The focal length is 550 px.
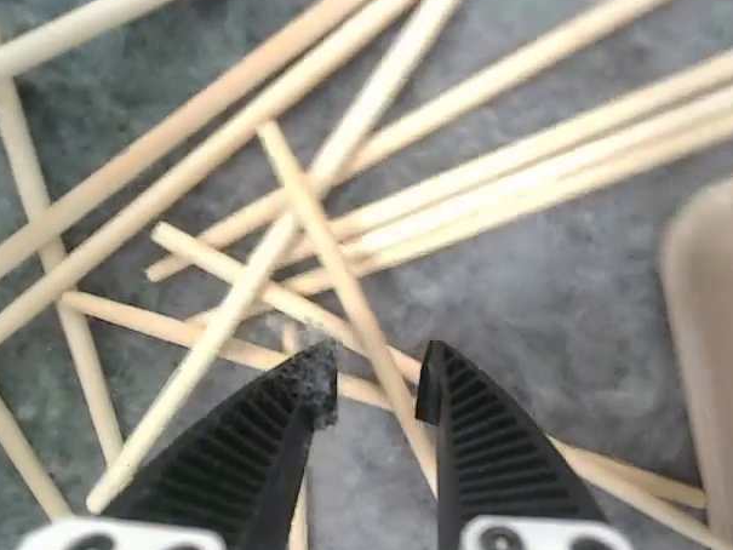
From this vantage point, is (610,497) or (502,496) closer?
(502,496)

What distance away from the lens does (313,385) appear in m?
0.119

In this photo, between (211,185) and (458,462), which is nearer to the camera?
(458,462)

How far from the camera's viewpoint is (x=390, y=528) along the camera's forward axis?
189 mm

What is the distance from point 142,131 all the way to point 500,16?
0.323 ft

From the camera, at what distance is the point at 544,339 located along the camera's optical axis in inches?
6.68

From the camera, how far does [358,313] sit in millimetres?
153

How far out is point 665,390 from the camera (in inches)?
6.96

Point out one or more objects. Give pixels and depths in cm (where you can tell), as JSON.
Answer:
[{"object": "chopsticks", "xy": [365, 210], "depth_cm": 15.4}, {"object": "basket", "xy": [714, 310]}]

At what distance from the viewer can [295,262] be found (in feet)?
0.517

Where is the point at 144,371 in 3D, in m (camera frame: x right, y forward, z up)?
(-0.066, 0.165, -0.029)

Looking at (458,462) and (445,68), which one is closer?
(458,462)

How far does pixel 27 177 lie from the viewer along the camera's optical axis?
143 mm

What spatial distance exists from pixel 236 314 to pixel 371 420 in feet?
0.189

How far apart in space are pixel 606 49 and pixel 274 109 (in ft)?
0.290

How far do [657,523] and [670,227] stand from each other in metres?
0.107

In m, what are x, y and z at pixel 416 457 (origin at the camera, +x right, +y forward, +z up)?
(0.016, 0.180, -0.059)

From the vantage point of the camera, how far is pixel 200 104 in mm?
140
